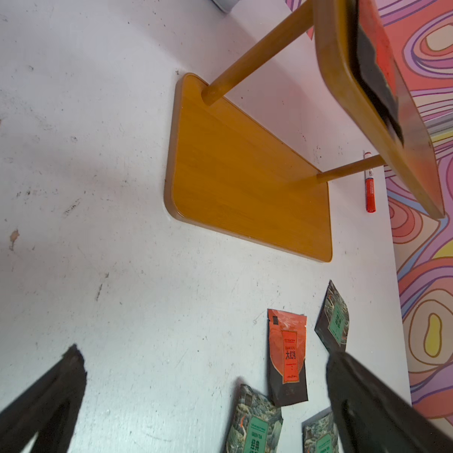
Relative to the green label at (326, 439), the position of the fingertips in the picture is higher.
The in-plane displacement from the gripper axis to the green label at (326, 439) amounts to 146 mm to the right and 268 mm down.
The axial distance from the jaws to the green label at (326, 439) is 99 mm.
